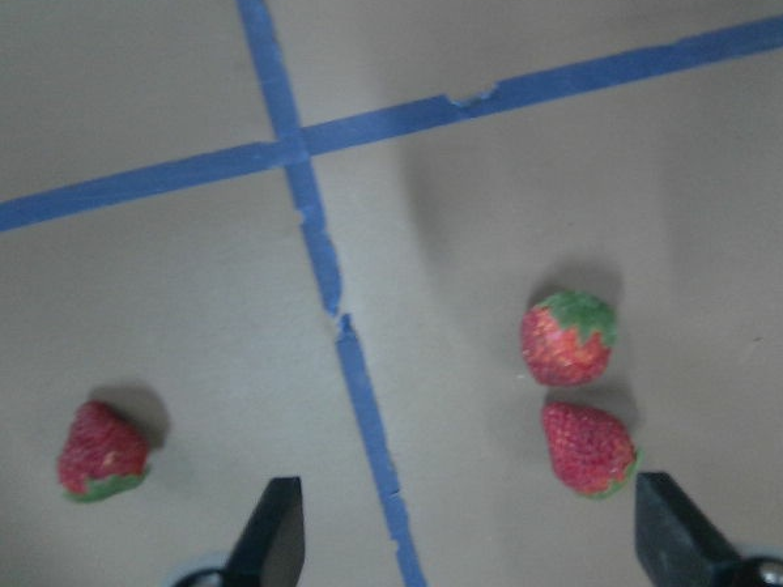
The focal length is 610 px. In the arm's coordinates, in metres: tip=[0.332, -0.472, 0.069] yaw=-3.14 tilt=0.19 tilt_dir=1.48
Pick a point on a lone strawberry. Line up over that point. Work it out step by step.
Lone strawberry: pixel (102, 454)
Where the gripper would land: (456, 371)
Error right in the image ≈ -0.129 m
Error up in the image ≈ -0.020 m
Image right, in the arm's axes = (cos(yaw), sin(yaw)) = (cos(-3.14), sin(-3.14)) = (-1.000, -0.002)
Image up, in the arm's axes = (-sin(yaw), cos(yaw)) = (0.002, -1.000)
Move = error right × image right + error up × image up = -0.129 × (-1.000, -0.002) + (-0.020) × (0.002, -1.000) = (0.129, 0.020) m
Goal = tip + move = (0.332, -0.472) + (0.129, 0.020) = (0.461, -0.452) m
Length of the move = √(0.129² + 0.020²) = 0.131 m
Lined up to begin with (within 0.02 m)? 0.131 ≥ 0.02, so no
